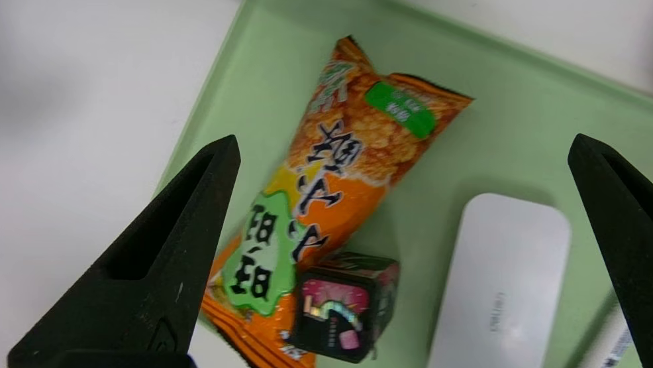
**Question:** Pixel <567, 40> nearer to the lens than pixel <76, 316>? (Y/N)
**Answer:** N.

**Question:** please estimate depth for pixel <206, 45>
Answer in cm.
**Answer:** Approximately 34.5 centimetres.

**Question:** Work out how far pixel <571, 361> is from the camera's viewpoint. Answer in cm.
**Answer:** Approximately 25.1 centimetres.

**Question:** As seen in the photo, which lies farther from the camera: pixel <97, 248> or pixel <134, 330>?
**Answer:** Pixel <97, 248>.

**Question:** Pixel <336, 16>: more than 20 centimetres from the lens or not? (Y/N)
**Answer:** Y.

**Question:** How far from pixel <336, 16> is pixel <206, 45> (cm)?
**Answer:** Approximately 10.9 centimetres.

